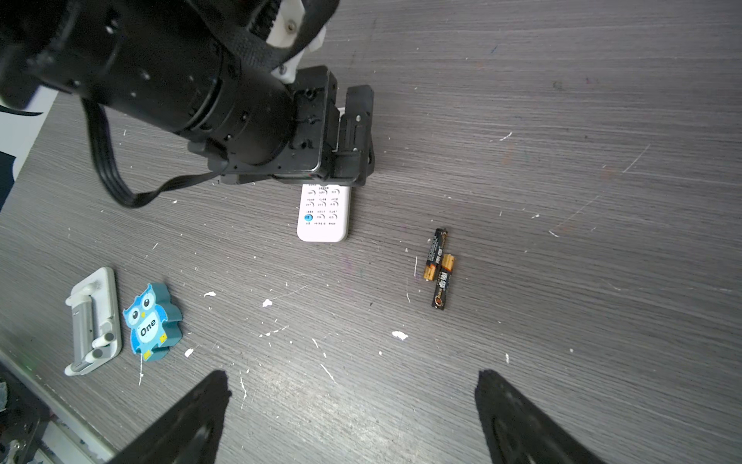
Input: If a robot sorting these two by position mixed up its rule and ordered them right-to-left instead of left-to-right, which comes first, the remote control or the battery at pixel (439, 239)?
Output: the battery
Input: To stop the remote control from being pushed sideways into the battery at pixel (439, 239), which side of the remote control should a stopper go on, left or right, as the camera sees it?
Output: right
